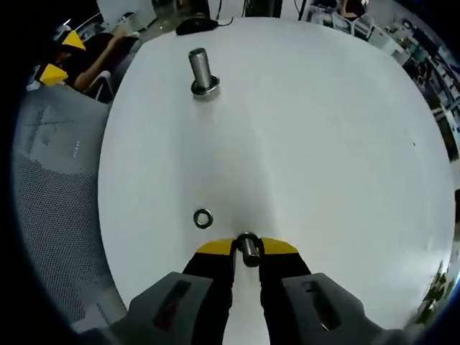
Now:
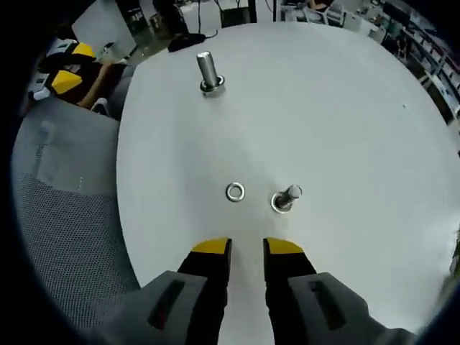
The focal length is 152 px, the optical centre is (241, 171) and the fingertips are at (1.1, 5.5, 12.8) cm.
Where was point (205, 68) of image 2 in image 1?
[198, 69]
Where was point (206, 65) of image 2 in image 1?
[199, 65]
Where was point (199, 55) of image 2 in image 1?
[192, 54]
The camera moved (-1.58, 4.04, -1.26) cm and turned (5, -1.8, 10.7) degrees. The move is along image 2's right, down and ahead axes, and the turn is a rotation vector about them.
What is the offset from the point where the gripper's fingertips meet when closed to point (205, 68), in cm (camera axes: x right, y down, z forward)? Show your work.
Same point in image 1: (198, 69)
Lens distortion: too large to triangulate
Estimated depth ≈ 15.5 cm
Right of the camera ≈ -4.5 cm
Down from the camera ≈ -13.0 cm
From the fingertips = (right, down, depth) - fingertips = (-4.5, -13.0, 15.5) - (1.1, 5.5, 12.8) = (-5.6, -18.5, 2.7) cm
Between the fingers? no
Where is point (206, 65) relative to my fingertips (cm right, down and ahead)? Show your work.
Same point in image 1: (199, 65)
Lens distortion: too large to triangulate
Estimated depth ≈ 15.1 cm
Right of the camera ≈ -4.3 cm
Down from the camera ≈ -13.1 cm
From the fingertips = (right, down, depth) - fingertips = (-4.3, -13.1, 15.1) - (1.1, 5.5, 12.8) = (-5.4, -18.6, 2.3) cm
Between the fingers? no
